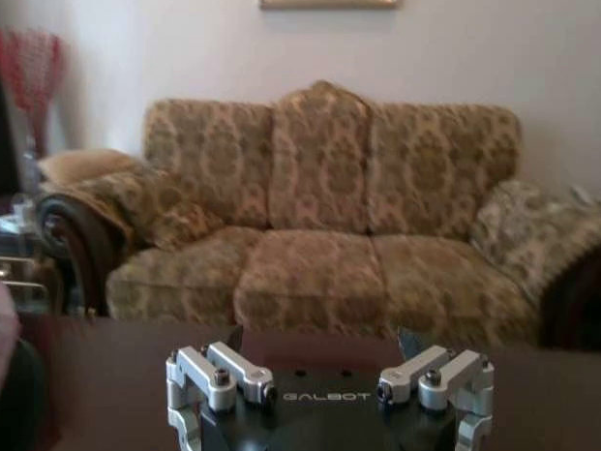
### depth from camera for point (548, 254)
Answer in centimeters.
It's about 110.6 cm away.

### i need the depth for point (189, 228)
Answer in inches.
Looks like 58.0 in.

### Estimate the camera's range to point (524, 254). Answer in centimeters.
It's about 120.5 cm away.

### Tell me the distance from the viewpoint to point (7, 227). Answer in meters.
1.421 m, roughly.

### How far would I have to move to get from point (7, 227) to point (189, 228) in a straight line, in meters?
I'd say 0.811 m.

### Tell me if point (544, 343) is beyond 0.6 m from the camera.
yes

